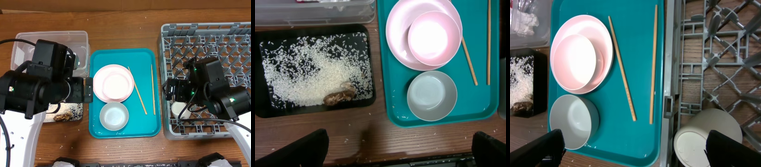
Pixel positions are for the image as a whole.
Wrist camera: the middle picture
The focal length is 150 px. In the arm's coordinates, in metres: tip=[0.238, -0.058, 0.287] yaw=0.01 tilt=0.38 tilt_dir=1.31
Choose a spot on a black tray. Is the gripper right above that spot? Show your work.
Black tray: at (265, 106)
Where the gripper would land: (388, 86)
Error right in the image ~ -0.296 m
Error up in the image ~ -0.050 m
Image right, in the arm's axes = (cos(yaw), sin(yaw)) = (cos(0.01), sin(0.01)) = (1.000, 0.010)
Image up, in the arm's axes = (-sin(yaw), cos(yaw)) = (-0.010, 1.000)
Move = error right * image right + error up * image up = -0.296 * (1.000, 0.010) + (-0.050) * (-0.010, 1.000) = (-0.295, -0.053) m
Target = tip + move = (0.238, -0.058) + (-0.295, -0.053) = (-0.057, -0.111) m
Length of the move = sqrt((-0.295)**2 + (-0.053)**2) = 0.300 m
Lined up (within 0.02 m)? 0.300 >= 0.02, so no
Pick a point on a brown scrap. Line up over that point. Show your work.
Brown scrap: at (339, 96)
Where the gripper would land: (388, 86)
Error right in the image ~ -0.118 m
Error up in the image ~ -0.024 m
Image right, in the arm's axes = (cos(yaw), sin(yaw)) = (cos(0.01), sin(0.01)) = (1.000, 0.010)
Image up, in the arm's axes = (-sin(yaw), cos(yaw)) = (-0.010, 1.000)
Move = error right * image right + error up * image up = -0.118 * (1.000, 0.010) + (-0.024) * (-0.010, 1.000) = (-0.118, -0.025) m
Target = tip + move = (0.238, -0.058) + (-0.118, -0.025) = (0.120, -0.083) m
Length of the move = sqrt((-0.118)**2 + (-0.025)**2) = 0.121 m
Lined up before the move (within 0.02 m)? 0.121 >= 0.02, so no
